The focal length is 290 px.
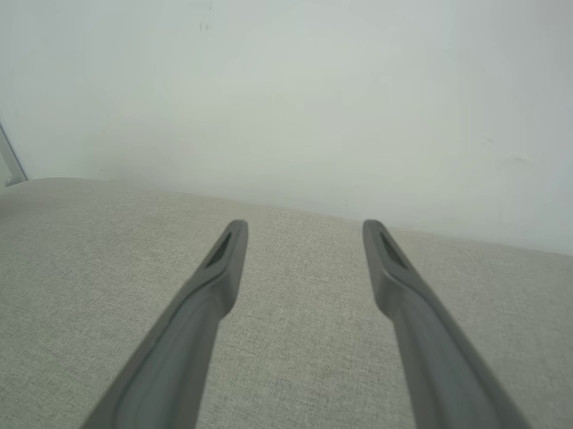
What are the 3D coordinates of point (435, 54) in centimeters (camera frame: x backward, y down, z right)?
(-40.7, -23.6, 21.9)

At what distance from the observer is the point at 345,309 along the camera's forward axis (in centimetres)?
27.1

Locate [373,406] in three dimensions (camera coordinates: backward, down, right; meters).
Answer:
(-0.200, 0.135, 0.061)

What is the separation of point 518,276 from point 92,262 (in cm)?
48.4

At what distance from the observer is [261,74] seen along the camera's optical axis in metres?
0.508

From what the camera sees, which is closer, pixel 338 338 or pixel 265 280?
pixel 338 338

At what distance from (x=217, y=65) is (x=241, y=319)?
17.96 inches

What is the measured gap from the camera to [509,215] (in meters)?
0.481

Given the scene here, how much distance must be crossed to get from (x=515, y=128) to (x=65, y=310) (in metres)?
0.618

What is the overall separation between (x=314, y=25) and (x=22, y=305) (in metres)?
0.513

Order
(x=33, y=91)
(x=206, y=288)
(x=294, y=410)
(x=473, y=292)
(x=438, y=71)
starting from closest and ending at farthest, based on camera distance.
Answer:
(x=206, y=288) → (x=294, y=410) → (x=473, y=292) → (x=438, y=71) → (x=33, y=91)

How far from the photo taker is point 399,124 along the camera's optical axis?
1.547ft

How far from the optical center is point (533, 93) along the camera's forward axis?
387mm

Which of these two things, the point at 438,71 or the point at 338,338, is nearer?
the point at 338,338

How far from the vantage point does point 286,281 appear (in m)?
0.304

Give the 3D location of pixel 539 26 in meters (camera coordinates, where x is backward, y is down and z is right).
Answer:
(-0.350, -0.252, 0.339)

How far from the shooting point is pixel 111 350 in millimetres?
244

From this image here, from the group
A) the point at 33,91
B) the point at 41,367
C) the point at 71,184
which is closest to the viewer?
the point at 41,367

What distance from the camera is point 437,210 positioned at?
0.522m

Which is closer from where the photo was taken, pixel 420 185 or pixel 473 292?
pixel 473 292

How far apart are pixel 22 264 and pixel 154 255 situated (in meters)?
0.150

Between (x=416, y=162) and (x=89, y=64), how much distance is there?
0.696 meters

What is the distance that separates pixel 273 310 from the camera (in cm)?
27.2
